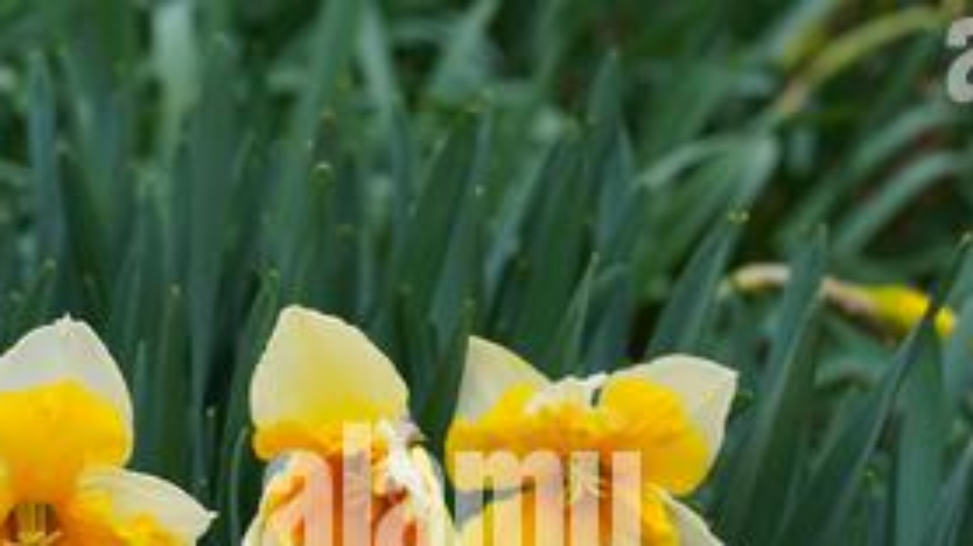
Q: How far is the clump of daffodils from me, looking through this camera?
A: About 0.857m
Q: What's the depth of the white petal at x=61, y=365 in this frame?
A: About 0.861m
